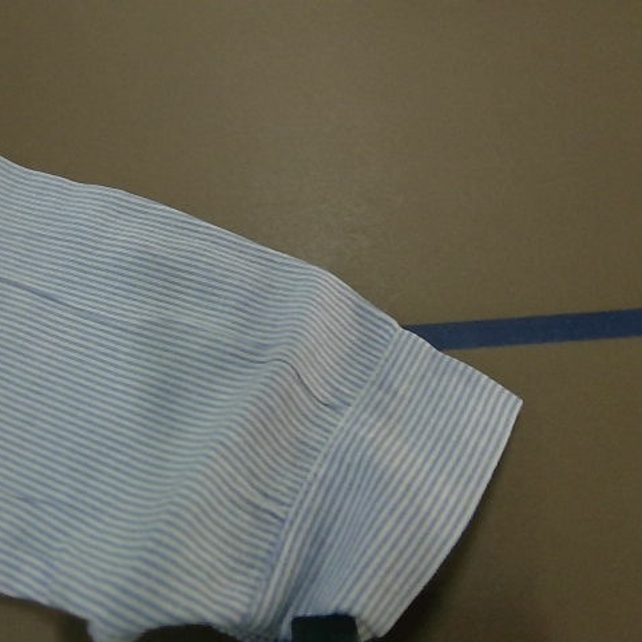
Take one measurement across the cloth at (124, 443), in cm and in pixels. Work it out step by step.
Real span ≈ 13.3 cm
Edge pixels: (73, 613), (192, 219)
Apparent span = √((192 - 73)² + (613 - 219)²) = 412 px
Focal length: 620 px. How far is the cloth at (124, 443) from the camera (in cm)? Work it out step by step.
Distance = focal length · real span / apparent span = 620 · 13.3 / 412 = 20.0 cm
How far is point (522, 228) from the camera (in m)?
0.219
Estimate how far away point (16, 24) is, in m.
0.293
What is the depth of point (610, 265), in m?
0.209
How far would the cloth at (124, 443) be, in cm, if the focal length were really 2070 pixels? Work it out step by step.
Distance = focal length · real span / apparent span = 2070 · 13.3 / 412 = 66.8 cm
